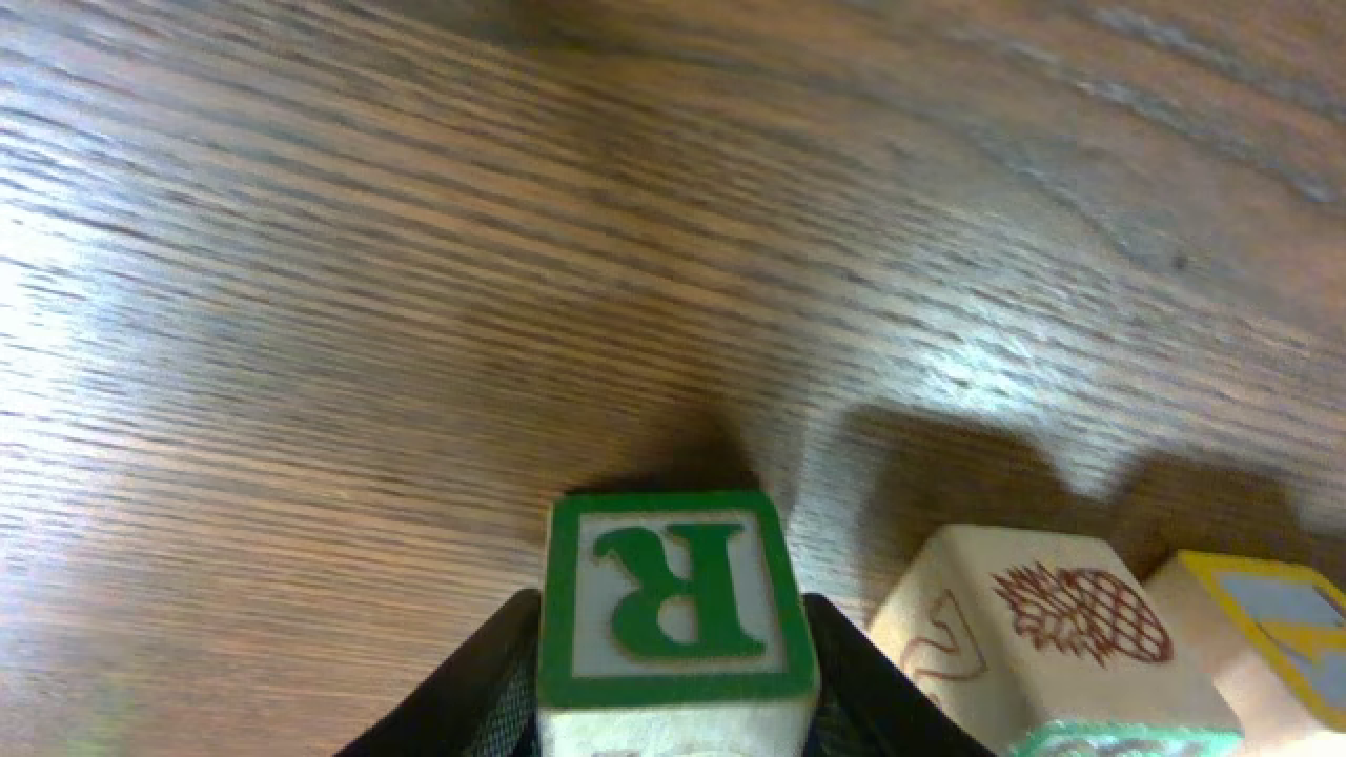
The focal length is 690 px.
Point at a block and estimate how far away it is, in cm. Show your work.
Location: (676, 644)
Opposite edges: (541, 624), (806, 624)
Size in the image = 806 − 541 = 265 px
Actual size ≈ 2.9 cm
Distance from the camera = focal length × actual size ÷ size in the image = 690 × 2.9 ÷ 265 = 7.6 cm
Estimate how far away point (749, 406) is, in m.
0.09
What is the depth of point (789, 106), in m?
0.07
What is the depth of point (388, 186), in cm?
6.6
